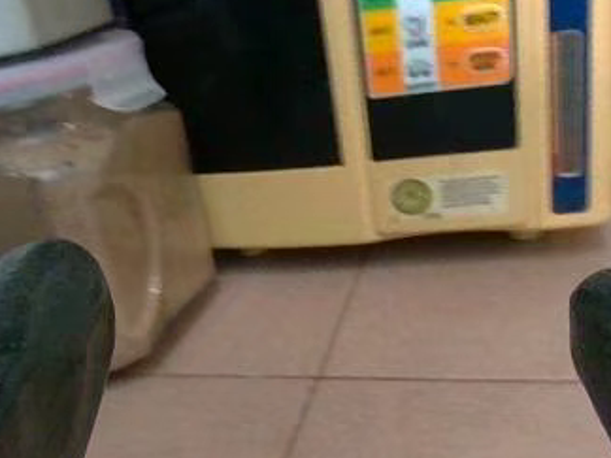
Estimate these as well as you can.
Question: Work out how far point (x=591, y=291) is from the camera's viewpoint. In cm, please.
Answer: 10.1 centimetres

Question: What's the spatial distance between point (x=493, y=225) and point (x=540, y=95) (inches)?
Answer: 2.6 inches

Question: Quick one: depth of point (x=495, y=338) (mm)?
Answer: 332 millimetres

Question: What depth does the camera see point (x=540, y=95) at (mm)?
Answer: 351 millimetres

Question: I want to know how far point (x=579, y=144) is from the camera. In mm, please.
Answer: 359 millimetres

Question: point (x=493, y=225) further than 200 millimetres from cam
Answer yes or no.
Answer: yes

